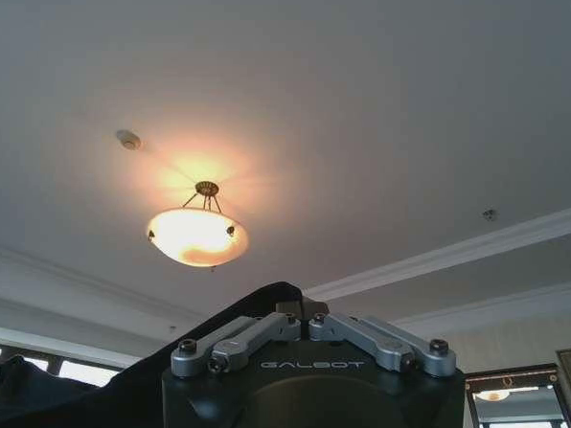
With the lit ceiling lamp near x=196, y=235 set to zero depth, the point at x=78, y=213 sits at 1.8 ft.
With the point at x=327, y=117 set to zero depth, the point at x=25, y=310 sits at 6.2 ft.
With the point at x=327, y=268 set to zero depth, the point at x=14, y=340 sits at 1.9 ft.
With the point at x=566, y=65 set to zero depth, the point at x=192, y=273 sits at 5.6 ft.
Going straight from the point at x=78, y=213 to the lit ceiling lamp near x=196, y=235 covers 3.6 ft.
